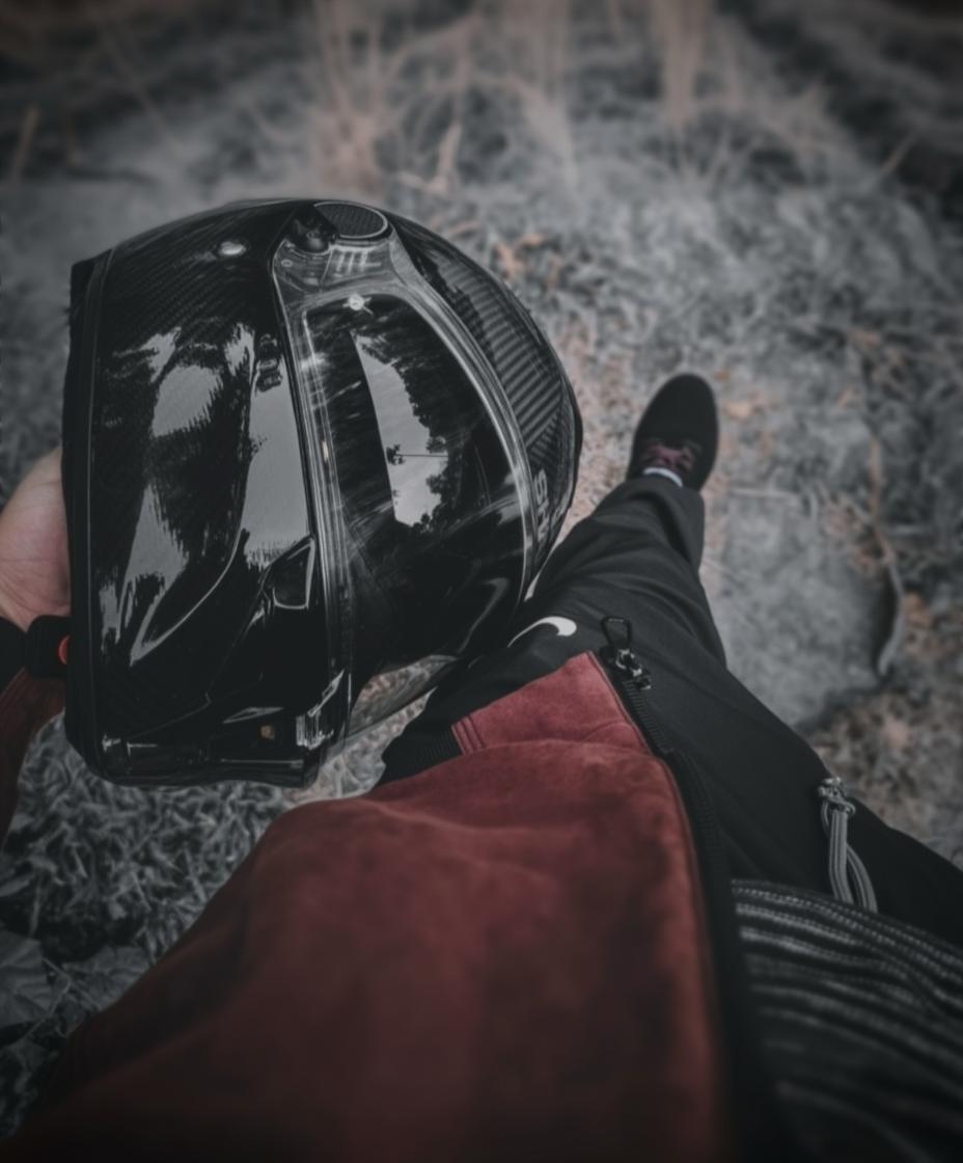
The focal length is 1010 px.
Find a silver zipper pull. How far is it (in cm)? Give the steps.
Position in the image: (625, 651)
Endpoints: (608, 618), (643, 690)
Size in the image = sqrt((643 - 608)^2 + (690 - 618)^2) = 80 px
Actual size: about 4.6 cm
Distance = focal length * actual size / size in the image = 1010 * 4.6 / 80 = 58.1 cm
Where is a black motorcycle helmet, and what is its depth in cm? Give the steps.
Position in the image: (292, 484)
Endpoints: (157, 782), (412, 223)
Size in the image = sqrt((412 - 157)^2 + (782 - 223)^2) = 614 px
Actual size: about 33.4 cm
Distance = focal length * actual size / size in the image = 1010 * 33.4 / 614 = 54.9 cm
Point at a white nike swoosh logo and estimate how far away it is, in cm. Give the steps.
Position in the image: (556, 622)
Endpoints: (508, 642), (575, 625)
Size in the image = sqrt((575 - 508)^2 + (642 - 625)^2) = 69 px
Actual size: about 4.1 cm
Distance = focal length * actual size / size in the image = 1010 * 4.1 / 69 = 60.0 cm
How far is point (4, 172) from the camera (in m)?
0.885
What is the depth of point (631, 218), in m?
0.880
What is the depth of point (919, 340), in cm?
84.8
